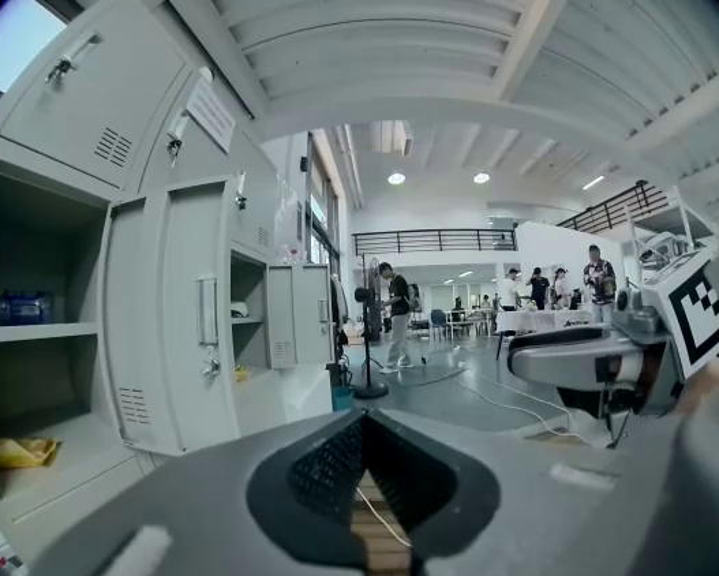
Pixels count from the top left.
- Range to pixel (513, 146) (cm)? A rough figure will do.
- About 418cm.
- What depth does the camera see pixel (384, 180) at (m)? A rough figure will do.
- About 6.00m.
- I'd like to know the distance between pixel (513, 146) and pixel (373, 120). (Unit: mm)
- About 5494mm.
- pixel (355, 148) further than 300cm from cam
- Yes.
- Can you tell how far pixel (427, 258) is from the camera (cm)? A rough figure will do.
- About 569cm.
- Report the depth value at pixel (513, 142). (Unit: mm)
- About 4036mm.
